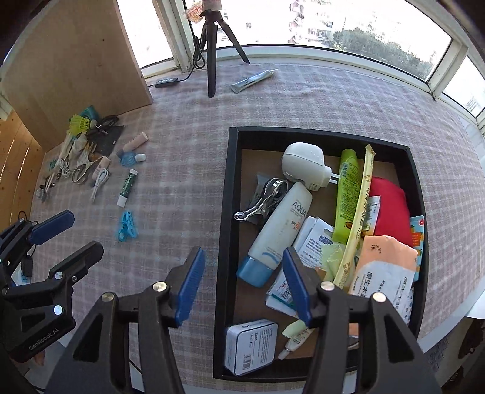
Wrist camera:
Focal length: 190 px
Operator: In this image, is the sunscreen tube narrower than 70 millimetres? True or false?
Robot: True
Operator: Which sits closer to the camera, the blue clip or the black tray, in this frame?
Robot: The black tray
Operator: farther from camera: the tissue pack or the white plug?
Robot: The white plug
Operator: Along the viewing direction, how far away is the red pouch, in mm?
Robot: 202 millimetres
